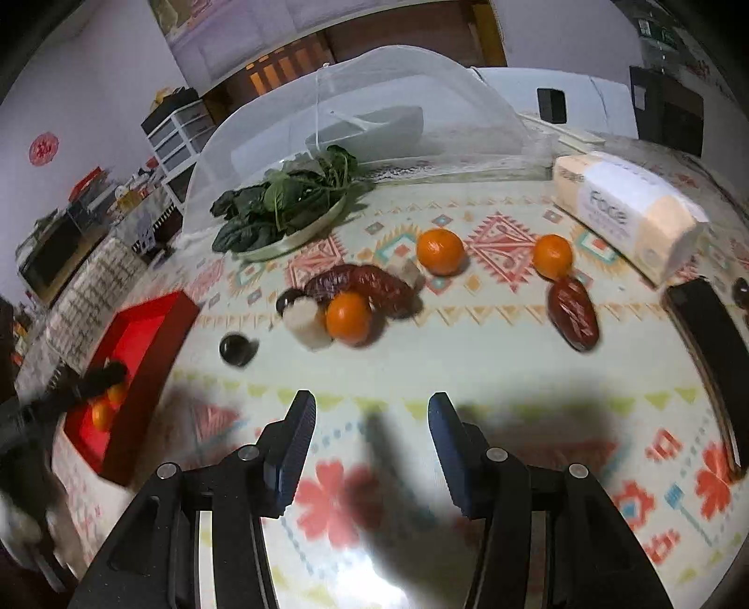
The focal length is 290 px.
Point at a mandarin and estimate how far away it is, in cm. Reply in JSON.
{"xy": [440, 250], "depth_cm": 19.7}
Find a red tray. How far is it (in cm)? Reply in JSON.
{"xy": [146, 335], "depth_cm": 32.0}
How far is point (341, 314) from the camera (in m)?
0.179
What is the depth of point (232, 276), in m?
0.328
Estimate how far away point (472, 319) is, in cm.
18.4
